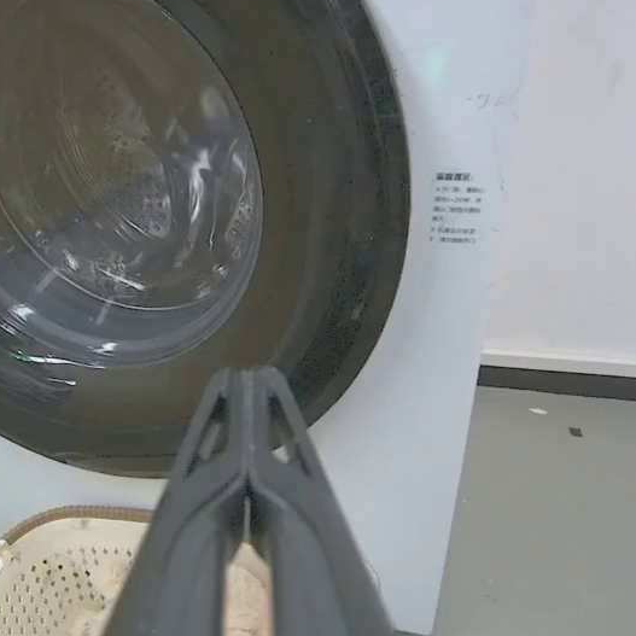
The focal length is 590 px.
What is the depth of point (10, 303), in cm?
54.8
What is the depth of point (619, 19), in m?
0.709
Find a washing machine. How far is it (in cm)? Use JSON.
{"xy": [134, 132], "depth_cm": 45.8}
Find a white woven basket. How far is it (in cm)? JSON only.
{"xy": [64, 542], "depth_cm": 62.2}
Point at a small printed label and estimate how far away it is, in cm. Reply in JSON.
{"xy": [456, 190], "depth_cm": 37.1}
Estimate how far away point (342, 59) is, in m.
0.313
